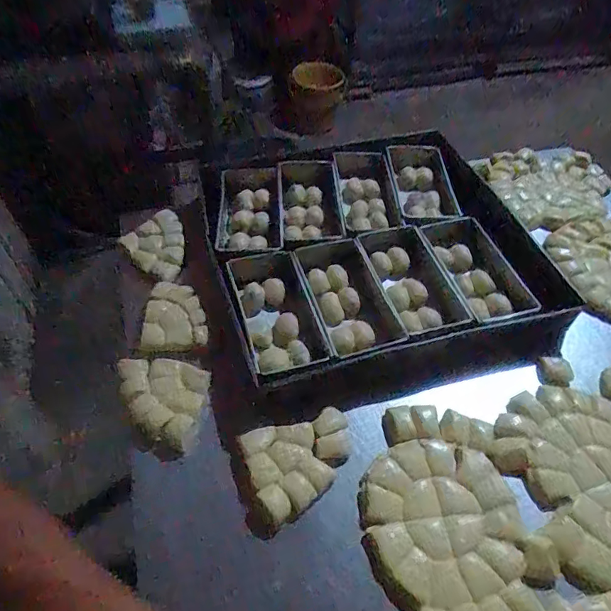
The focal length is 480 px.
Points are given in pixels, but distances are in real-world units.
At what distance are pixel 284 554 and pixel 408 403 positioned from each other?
225 millimetres

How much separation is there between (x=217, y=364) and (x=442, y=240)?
396 millimetres

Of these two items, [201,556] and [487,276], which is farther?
[487,276]

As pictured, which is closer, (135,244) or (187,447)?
(187,447)

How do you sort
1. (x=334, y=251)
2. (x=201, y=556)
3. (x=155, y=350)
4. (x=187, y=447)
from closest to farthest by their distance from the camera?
(x=201, y=556) → (x=187, y=447) → (x=155, y=350) → (x=334, y=251)

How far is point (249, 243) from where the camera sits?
74.8 cm

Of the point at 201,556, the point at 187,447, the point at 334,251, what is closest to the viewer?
the point at 201,556

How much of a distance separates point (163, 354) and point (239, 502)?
0.214m

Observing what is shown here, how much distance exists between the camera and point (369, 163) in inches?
34.29

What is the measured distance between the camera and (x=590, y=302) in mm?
705

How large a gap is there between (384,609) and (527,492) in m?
0.208

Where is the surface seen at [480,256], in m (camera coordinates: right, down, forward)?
(0.268, -0.076, 0.734)

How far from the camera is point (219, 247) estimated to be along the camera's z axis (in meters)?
0.699

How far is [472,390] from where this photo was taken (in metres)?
0.612

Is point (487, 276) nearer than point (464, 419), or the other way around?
point (464, 419)

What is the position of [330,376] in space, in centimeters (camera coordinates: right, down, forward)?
(3.0, 8.6, 58.1)

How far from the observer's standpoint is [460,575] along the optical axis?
1.571 feet

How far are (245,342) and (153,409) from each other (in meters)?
0.141

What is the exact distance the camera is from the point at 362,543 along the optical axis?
50.1cm

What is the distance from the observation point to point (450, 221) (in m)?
0.757

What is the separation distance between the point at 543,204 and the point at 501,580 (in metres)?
0.616

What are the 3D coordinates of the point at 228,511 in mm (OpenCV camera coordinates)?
(-84, 224, 521)

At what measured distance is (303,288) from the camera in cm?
69.5
